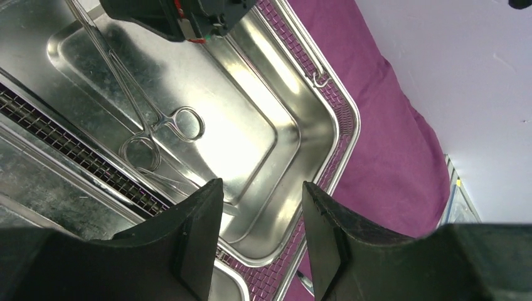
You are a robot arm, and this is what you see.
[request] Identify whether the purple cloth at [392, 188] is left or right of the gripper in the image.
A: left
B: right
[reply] B
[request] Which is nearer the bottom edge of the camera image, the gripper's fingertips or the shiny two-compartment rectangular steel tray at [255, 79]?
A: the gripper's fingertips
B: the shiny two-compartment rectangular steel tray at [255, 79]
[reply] A
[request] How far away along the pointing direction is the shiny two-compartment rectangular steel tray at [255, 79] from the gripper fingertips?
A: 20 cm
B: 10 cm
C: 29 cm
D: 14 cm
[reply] D
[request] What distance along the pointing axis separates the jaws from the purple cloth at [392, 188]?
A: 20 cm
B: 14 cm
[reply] B
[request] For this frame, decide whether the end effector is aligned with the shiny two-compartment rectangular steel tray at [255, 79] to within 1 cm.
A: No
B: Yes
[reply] A
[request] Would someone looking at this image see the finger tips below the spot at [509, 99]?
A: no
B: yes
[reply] B
